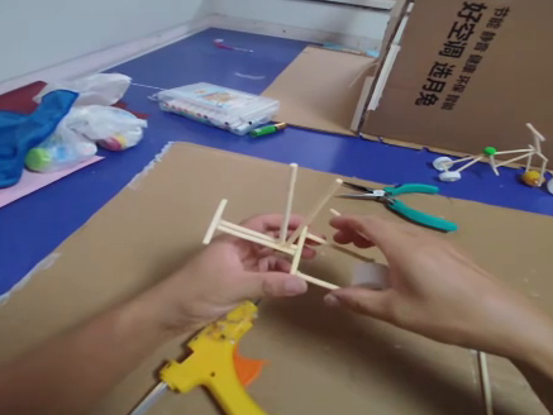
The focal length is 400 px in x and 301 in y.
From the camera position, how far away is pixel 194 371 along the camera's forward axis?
14.22 inches

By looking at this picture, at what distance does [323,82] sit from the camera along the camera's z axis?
0.95m

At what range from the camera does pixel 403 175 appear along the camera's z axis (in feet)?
2.25

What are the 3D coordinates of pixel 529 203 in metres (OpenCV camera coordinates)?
(0.405, -0.010, 0.641)

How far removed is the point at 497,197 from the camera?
25.16 inches

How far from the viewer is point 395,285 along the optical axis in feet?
0.92

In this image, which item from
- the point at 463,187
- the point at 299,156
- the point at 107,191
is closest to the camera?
the point at 107,191

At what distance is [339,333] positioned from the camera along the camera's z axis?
42.1 centimetres

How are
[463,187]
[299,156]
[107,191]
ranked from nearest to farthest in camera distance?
[107,191] → [463,187] → [299,156]

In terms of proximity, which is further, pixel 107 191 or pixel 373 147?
pixel 373 147

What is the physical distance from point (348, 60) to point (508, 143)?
63.1cm

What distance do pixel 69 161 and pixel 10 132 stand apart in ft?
0.53

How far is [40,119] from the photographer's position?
22.55 inches

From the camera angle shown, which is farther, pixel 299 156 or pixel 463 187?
pixel 299 156

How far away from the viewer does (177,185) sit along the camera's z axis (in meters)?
0.55

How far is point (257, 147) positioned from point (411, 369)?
494 mm

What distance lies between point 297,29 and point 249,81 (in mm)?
556

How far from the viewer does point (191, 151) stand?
2.012ft

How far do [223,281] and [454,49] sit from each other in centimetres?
58.1

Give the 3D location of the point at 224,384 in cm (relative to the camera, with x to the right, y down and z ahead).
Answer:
(-4.1, 18.1, 35.3)

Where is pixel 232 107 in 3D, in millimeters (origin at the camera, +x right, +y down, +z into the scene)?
(-85, -256, 729)

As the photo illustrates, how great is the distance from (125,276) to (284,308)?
0.17 m
